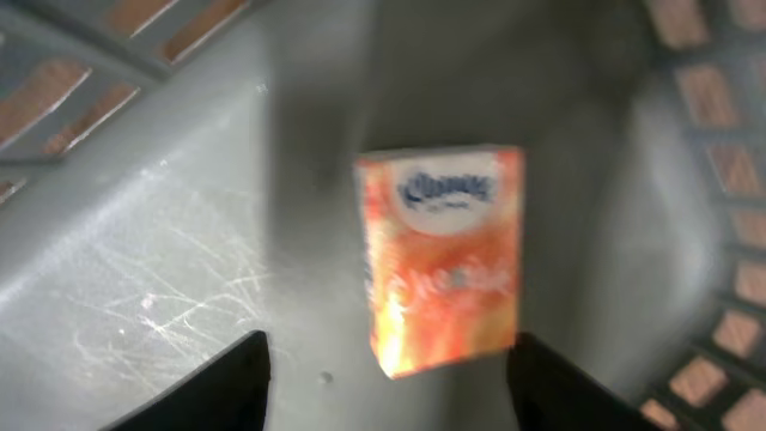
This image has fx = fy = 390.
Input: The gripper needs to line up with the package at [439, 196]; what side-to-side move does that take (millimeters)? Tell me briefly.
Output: 17 millimetres right, more or less.
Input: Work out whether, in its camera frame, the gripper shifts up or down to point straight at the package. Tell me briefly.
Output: Up, in the camera frame.
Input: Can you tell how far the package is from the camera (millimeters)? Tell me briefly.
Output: The depth is 119 millimetres.
